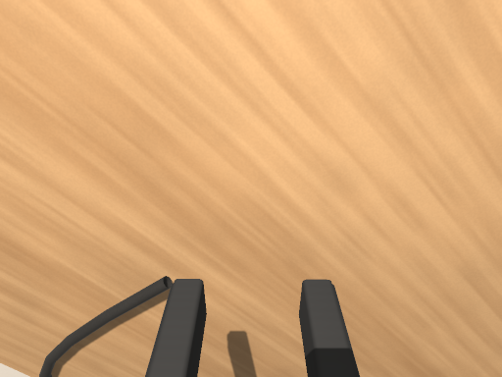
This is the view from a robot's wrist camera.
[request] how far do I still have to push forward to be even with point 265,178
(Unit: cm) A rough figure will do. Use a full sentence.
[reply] Along the gripper's pointing direction, point 265,178 lies ahead of the fingertips by 4 centimeters.
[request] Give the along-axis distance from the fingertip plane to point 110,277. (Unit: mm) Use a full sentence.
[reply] Along the tool axis, point 110,277 sits beyond the tool tip by 39 millimeters.
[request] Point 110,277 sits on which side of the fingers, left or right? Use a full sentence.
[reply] In the photo, point 110,277 is found to the left of the gripper.
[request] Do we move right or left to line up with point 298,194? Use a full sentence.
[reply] Relative to the gripper, point 298,194 is on the right.
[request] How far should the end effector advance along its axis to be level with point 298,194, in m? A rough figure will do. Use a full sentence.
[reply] In the pointing direction, the distance still to close between the jaws and point 298,194 is 0.04 meters.
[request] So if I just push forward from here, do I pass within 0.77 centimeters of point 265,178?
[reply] No.
